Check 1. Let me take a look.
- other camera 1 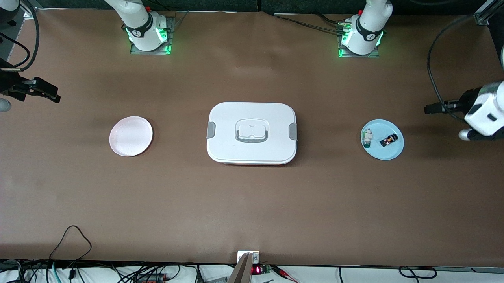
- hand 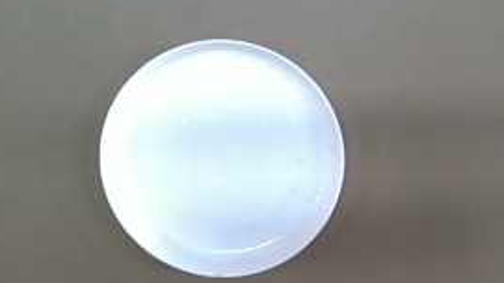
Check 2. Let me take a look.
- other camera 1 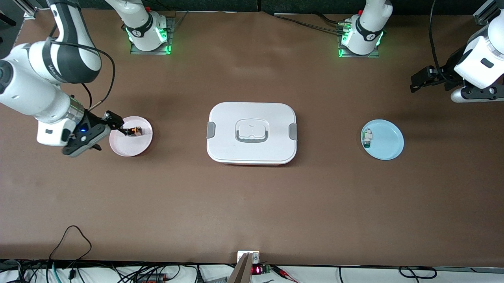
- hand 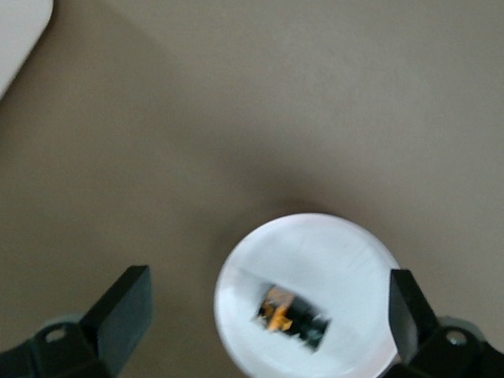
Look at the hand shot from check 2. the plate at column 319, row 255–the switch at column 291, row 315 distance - 2.4 in.
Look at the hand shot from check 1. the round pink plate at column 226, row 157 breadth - 7.3 in.
